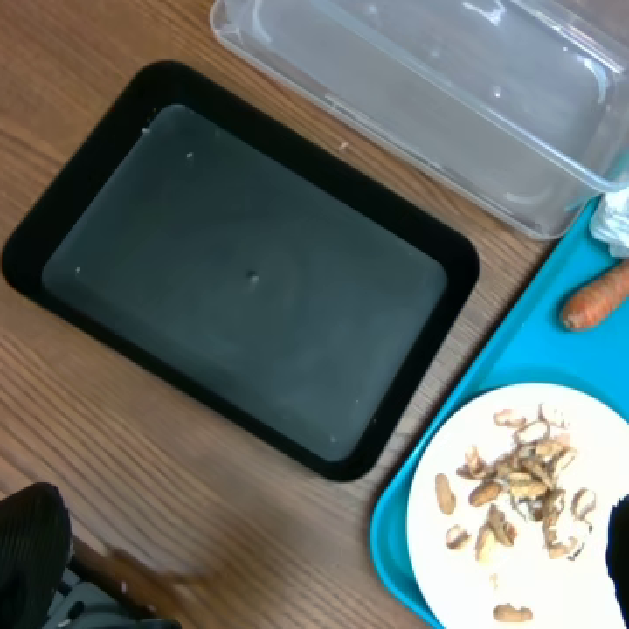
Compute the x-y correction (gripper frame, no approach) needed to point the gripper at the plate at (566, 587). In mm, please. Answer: right by 155 millimetres; down by 263 millimetres
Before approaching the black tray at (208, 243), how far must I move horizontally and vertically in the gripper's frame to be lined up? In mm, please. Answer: left by 92 millimetres; down by 58 millimetres
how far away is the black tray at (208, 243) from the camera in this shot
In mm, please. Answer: approx. 399 millimetres
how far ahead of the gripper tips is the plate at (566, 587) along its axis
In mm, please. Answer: approx. 193 millimetres
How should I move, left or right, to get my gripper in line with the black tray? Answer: left
